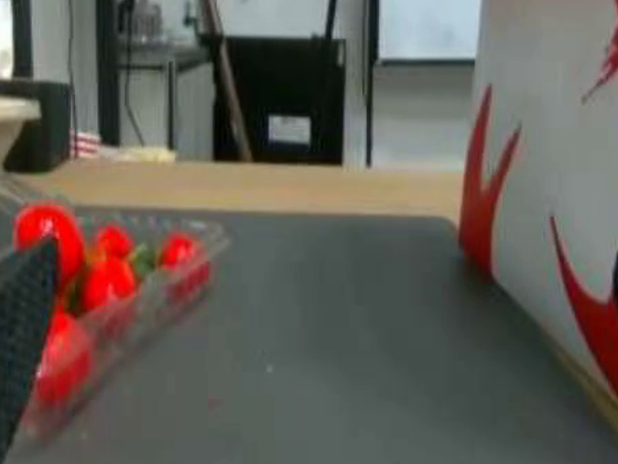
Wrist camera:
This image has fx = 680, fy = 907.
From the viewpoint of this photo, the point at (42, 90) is 73.8cm away.
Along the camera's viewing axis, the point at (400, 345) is 36.6cm out.
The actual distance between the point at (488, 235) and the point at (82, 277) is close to 25.8cm.
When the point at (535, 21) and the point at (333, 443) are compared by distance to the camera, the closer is the point at (333, 443).
